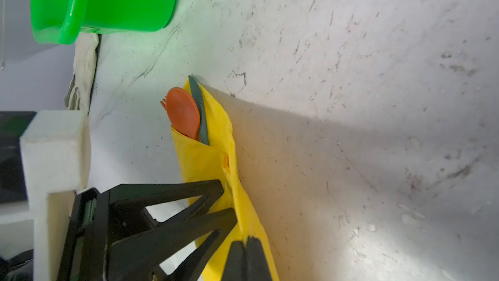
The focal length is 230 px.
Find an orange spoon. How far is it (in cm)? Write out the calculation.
Location: (178, 103)
Edges: (171, 89), (196, 139)
Size in pixels = √((196 − 171)² + (139 − 89)²) = 56 px
Physical size ≈ 4.9 cm
Distance = focal length × physical size ÷ size in pixels = 230 × 4.9 ÷ 56 = 20.1 cm
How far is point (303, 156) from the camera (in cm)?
14.9
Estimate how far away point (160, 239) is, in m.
0.14
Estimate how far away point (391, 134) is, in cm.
11.7
